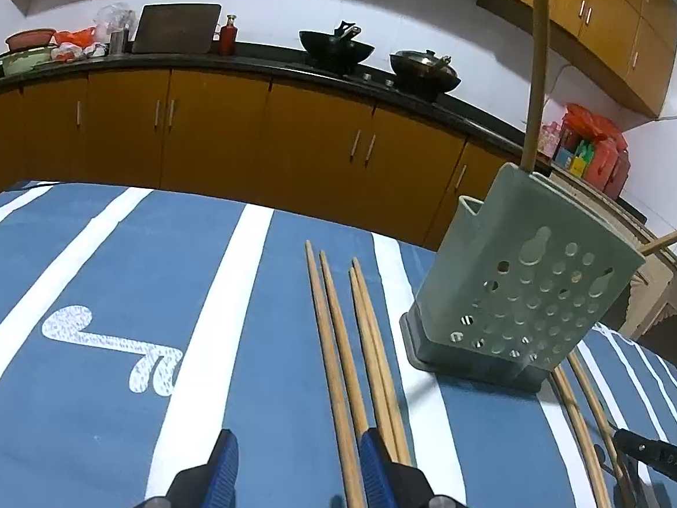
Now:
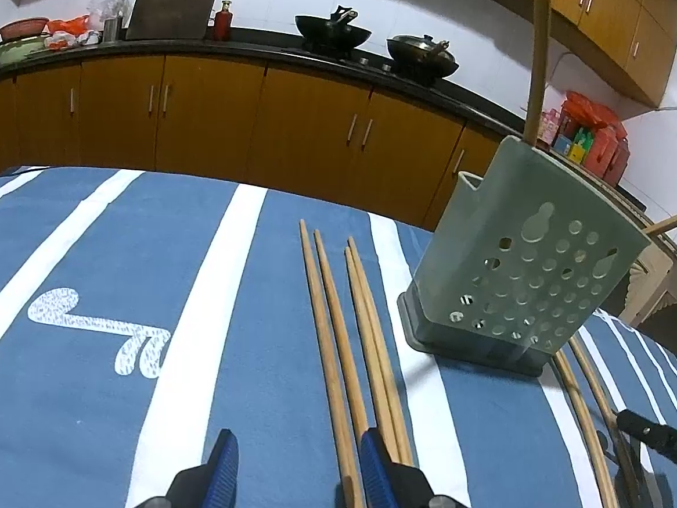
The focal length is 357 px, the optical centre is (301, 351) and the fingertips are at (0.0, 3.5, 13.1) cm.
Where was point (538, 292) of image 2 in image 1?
[536, 311]
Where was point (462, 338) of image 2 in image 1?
[462, 357]
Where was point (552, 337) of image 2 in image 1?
[550, 354]
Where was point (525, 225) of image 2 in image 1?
[523, 249]
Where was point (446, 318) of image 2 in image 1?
[447, 338]
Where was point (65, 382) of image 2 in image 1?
[80, 398]
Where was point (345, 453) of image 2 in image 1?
[350, 470]
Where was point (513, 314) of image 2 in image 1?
[512, 333]
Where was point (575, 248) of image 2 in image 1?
[571, 269]
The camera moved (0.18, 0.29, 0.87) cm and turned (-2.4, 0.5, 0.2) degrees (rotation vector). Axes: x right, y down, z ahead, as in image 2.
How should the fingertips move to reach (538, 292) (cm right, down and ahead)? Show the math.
Same point in image 1: (536, 311)
Lens distortion: too large to triangulate
Depth by eye ~ 18.3 cm
Right of the camera ~ 14.7 cm
Down from the camera ~ -3.7 cm
Offset = (right, down, depth) - fingertips = (14.7, -3.7, 18.3) - (0.0, 3.5, 13.1) = (14.7, -7.2, 5.2) cm
Would the fingertips close on that exact spot? no
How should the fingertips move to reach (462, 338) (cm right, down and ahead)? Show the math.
Same point in image 1: (462, 357)
Lens distortion: small
With the camera's turn undone = (462, 357) rotated by (2.4, -0.5, -0.2) degrees = (458, 341)
Parallax in x = 458 - 462 = -4 px, too small to triangulate
Depth by eye ~ 21.7 cm
Right of the camera ~ 10.6 cm
Down from the camera ~ -0.9 cm
Offset = (right, down, depth) - fingertips = (10.6, -0.9, 21.7) - (0.0, 3.5, 13.1) = (10.6, -4.4, 8.6) cm
Would the fingertips close on that exact spot? no
